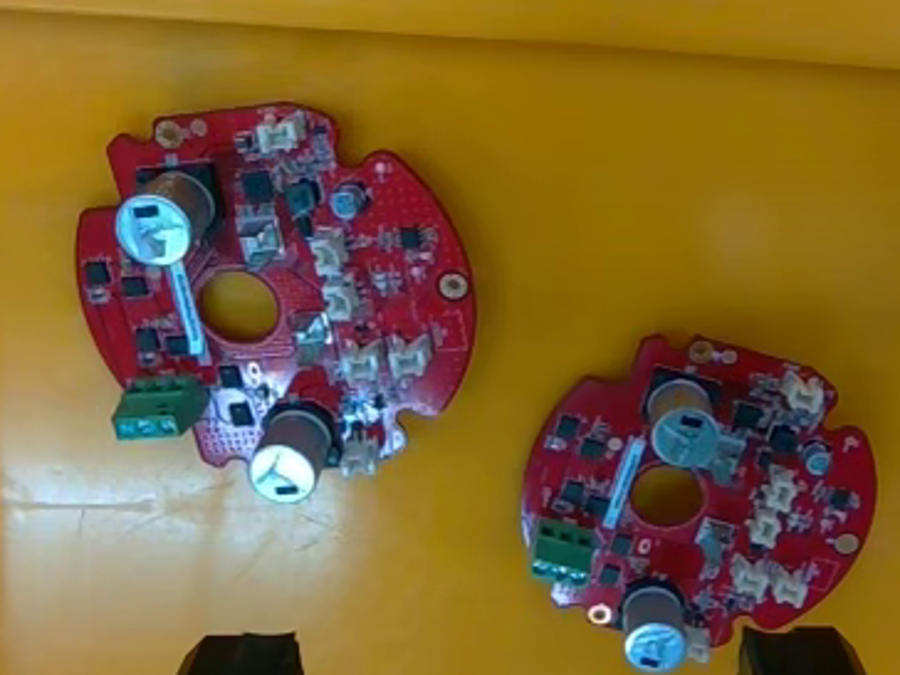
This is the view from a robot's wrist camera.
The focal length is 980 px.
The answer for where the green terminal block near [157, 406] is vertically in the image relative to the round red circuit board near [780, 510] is up.
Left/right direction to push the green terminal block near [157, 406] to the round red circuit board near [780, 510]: right.
